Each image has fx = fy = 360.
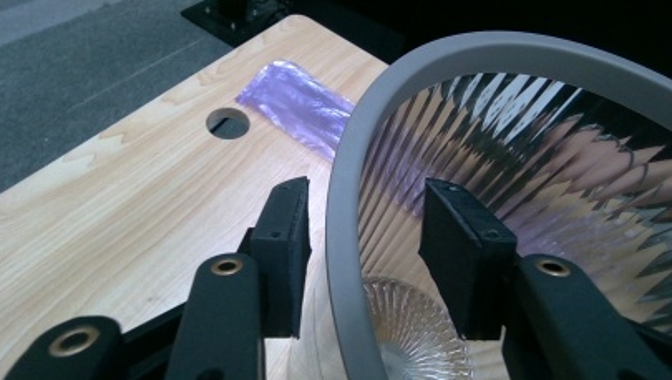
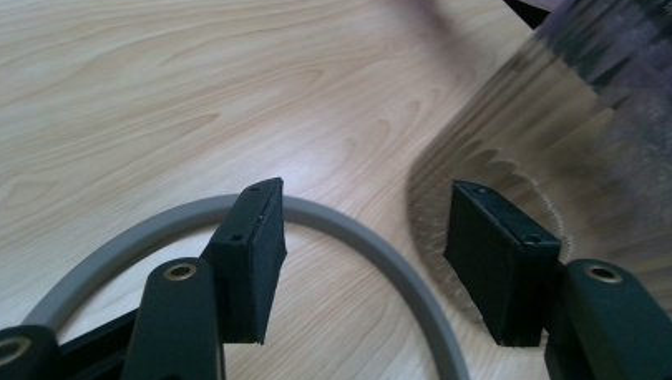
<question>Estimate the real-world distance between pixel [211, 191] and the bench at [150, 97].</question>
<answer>0.070 m</answer>
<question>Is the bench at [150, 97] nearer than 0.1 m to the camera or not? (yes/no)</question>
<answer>no</answer>
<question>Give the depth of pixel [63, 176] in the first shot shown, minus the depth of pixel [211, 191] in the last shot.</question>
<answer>0.147 m</answer>
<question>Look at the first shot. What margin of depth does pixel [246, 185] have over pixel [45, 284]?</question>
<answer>0.090 m</answer>
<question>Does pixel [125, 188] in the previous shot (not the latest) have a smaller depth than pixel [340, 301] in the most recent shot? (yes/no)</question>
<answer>no</answer>
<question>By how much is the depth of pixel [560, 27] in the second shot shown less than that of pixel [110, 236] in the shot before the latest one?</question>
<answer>0.155 m</answer>
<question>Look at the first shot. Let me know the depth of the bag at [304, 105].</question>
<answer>0.443 m</answer>
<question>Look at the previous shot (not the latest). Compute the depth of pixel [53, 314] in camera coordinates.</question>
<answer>0.282 m</answer>
